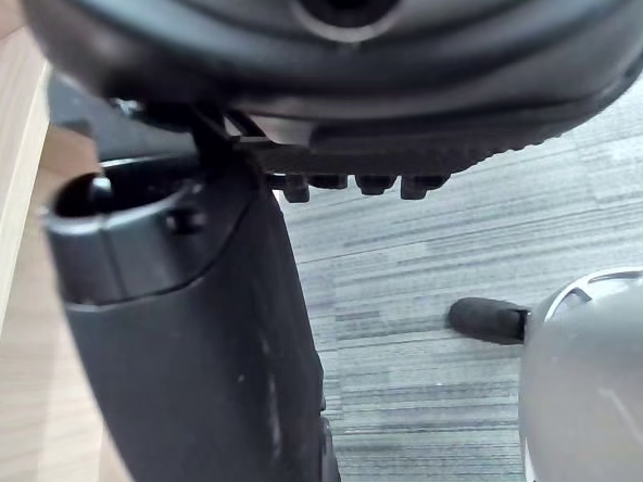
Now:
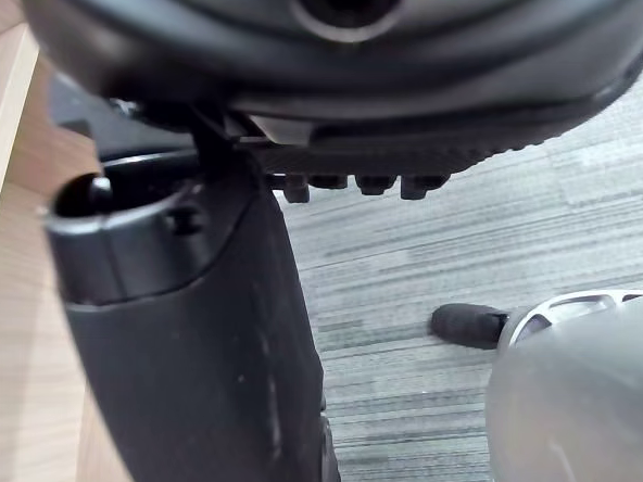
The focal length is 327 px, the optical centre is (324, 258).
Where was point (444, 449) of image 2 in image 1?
[458, 441]
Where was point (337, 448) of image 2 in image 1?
[351, 435]
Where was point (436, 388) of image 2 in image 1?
[451, 380]
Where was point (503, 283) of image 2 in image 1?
[524, 279]
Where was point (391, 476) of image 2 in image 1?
[404, 464]
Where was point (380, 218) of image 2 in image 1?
[400, 210]
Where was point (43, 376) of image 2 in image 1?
[71, 356]
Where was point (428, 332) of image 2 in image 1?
[445, 325]
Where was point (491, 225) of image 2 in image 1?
[514, 219]
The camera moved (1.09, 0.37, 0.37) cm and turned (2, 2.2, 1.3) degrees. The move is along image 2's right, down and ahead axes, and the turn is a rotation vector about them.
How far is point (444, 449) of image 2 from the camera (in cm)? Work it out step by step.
In image 1: (458, 441)
Lens distortion: small
Corrected for the turn = (458, 441) rotated by (-2, -2.2, -1.3) degrees = (450, 450)
Parallax in x = 450 - 444 = 6 px, too small to triangulate
Estimated depth ≈ 51.6 cm
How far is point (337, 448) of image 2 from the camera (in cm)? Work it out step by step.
In image 1: (351, 435)
Lens distortion: small
Corrected for the turn = (351, 435) rotated by (-2, -2.2, -1.3) degrees = (343, 449)
Parallax in x = 343 - 337 = 6 px, too small to triangulate
Estimated depth ≈ 56.5 cm
